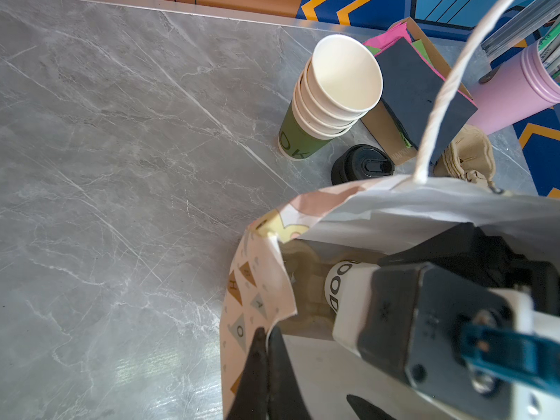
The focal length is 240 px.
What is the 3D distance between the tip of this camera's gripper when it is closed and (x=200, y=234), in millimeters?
259

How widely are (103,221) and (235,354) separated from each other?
0.278 metres

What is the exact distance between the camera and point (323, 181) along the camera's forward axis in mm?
411

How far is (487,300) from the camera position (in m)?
0.088

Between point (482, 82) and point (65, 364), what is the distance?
78.8 centimetres

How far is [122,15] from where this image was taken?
355 millimetres

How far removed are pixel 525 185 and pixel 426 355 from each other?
2.424 feet

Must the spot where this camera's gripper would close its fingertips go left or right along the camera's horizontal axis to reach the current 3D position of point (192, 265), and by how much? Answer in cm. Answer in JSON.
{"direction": "left", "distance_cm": 11.5}

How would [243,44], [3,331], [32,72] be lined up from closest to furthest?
[3,331], [32,72], [243,44]

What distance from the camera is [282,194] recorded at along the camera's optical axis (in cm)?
38.1

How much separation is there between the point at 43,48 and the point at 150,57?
13.8 centimetres

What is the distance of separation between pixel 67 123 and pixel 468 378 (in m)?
0.443

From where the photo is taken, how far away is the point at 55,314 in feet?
0.857

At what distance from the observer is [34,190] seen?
276 millimetres

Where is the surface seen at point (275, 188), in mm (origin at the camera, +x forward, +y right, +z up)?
(379, -9, 33)

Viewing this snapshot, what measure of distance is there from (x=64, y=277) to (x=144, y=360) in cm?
13.3

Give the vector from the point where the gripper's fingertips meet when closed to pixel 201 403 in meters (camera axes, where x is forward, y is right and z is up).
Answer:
(0.197, -0.093, -0.174)

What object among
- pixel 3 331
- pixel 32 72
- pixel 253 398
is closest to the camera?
pixel 253 398

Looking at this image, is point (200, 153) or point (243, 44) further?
point (243, 44)

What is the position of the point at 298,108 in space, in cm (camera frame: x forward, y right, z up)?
(29.0, 2.2, 11.7)

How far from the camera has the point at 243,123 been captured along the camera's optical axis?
384 mm

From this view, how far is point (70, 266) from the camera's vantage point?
27.4 cm

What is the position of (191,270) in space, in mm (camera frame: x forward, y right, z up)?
(317, -121, -76)

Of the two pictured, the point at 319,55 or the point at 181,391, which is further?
the point at 181,391

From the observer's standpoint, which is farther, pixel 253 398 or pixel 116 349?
pixel 116 349

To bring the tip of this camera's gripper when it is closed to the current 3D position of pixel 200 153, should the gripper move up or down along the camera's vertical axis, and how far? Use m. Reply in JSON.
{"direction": "up", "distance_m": 0.129}

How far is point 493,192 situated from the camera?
0.117 m
